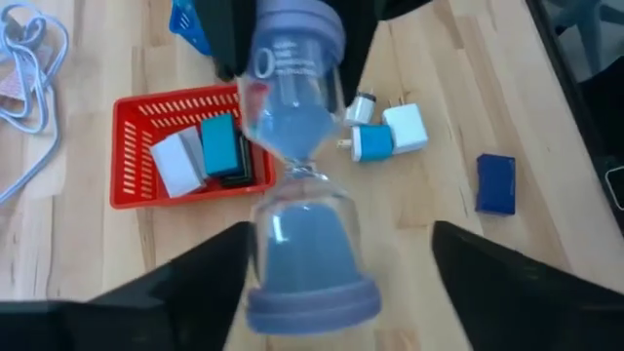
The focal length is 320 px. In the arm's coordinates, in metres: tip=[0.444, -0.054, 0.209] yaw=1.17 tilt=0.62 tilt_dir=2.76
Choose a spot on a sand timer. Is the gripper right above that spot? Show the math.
Sand timer: at (315, 293)
Spot straight below the gripper: (344, 233)
Gap right in the picture ~ -0.010 m
Gap up in the picture ~ -0.018 m
Picture right, in the arm's axes = (cos(yaw), sin(yaw)) = (cos(1.17), sin(1.17)) = (0.390, 0.921)
Picture up, in the arm's axes = (-sin(yaw), cos(yaw)) = (-0.921, 0.390)
Move = gap right * picture right + gap up * picture up = -0.010 * (0.390, 0.921) + (-0.018) * (-0.921, 0.390) = (0.013, -0.016) m
Target = tip + move = (0.444, -0.054) + (0.013, -0.016) = (0.457, -0.070) m
Distance to move = sqrt(0.013**2 + (-0.016)**2) = 0.021 m
Lined up (within 0.02 m)? 0.021 >= 0.02, so no
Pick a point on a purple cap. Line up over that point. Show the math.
Purple cap: at (304, 15)
Spot straight below the gripper: (344, 233)
Gap right in the picture ~ -0.012 m
Gap up in the picture ~ 0.057 m
Picture right, in the arm's axes = (cos(yaw), sin(yaw)) = (cos(1.17), sin(1.17)) = (0.390, 0.921)
Picture up, in the arm's axes = (-sin(yaw), cos(yaw)) = (-0.921, 0.390)
Move = gap right * picture right + gap up * picture up = -0.012 * (0.390, 0.921) + 0.057 * (-0.921, 0.390) = (-0.057, 0.011) m
Target = tip + move = (0.444, -0.054) + (-0.057, 0.011) = (0.387, -0.043) m
Distance to move = sqrt((-0.057)**2 + 0.011**2) = 0.058 m
Already lined up (within 0.02 m)? 0.058 >= 0.02, so no
